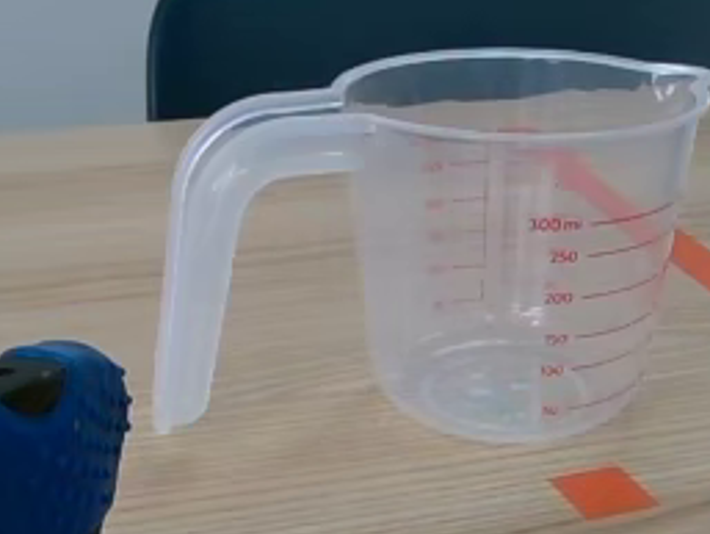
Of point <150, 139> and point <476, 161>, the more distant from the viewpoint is point <150, 139>.
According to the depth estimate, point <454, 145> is 24.1cm from the camera.
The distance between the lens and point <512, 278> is 26.0cm.
